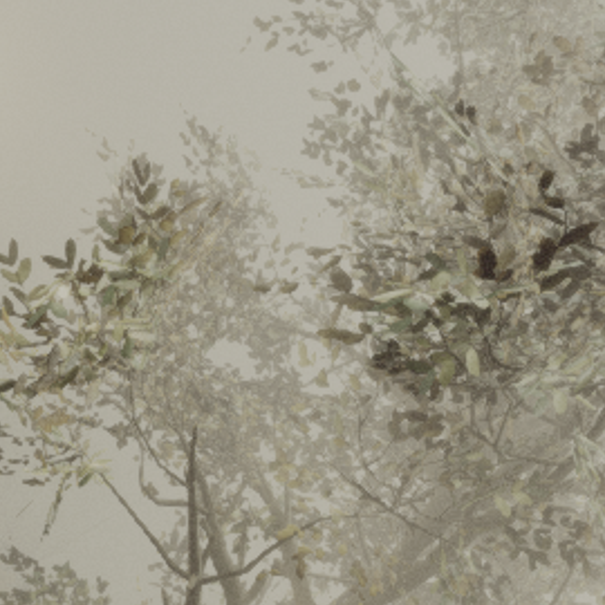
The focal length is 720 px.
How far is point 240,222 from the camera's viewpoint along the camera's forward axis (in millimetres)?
10622

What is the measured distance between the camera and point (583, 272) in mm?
4138

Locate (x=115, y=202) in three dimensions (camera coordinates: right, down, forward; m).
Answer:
(-2.74, -1.35, 10.51)

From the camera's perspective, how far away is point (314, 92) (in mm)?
9231

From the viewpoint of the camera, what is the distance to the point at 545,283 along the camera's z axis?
3.26 metres

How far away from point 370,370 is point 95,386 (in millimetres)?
2627

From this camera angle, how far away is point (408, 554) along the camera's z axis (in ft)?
27.3

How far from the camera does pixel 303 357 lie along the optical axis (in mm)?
5745

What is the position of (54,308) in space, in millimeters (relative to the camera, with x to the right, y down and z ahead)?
(-1265, 52, 3580)

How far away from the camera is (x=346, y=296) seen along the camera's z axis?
4.36 m

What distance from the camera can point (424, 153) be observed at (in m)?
7.65

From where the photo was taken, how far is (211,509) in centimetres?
771

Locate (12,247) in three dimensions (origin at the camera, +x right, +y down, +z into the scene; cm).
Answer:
(-224, -38, 547)
